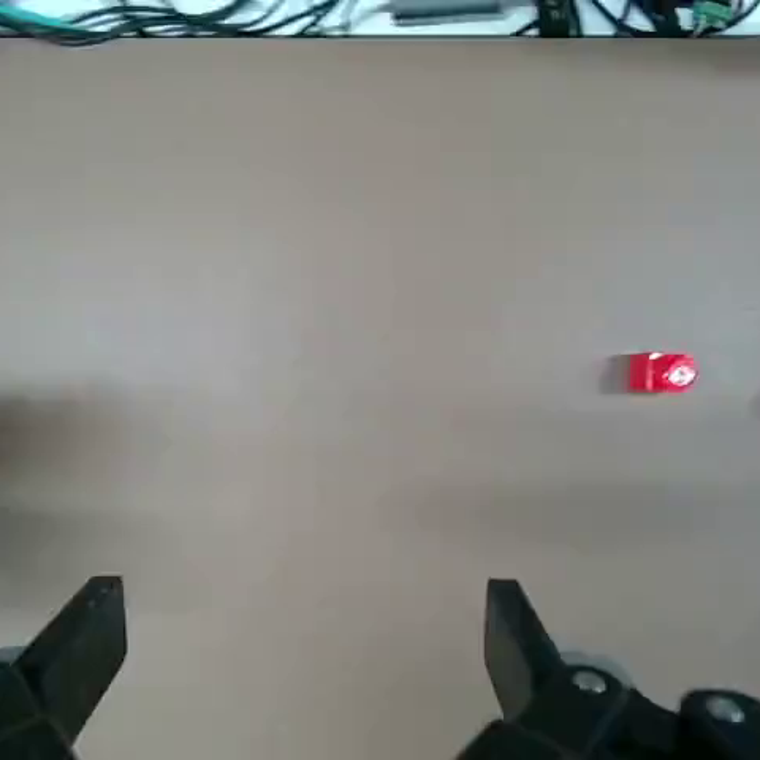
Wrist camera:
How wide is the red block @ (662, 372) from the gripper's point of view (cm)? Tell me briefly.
About 3.2 cm across.
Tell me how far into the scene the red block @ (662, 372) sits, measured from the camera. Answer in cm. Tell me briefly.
Depth: 49.3 cm.
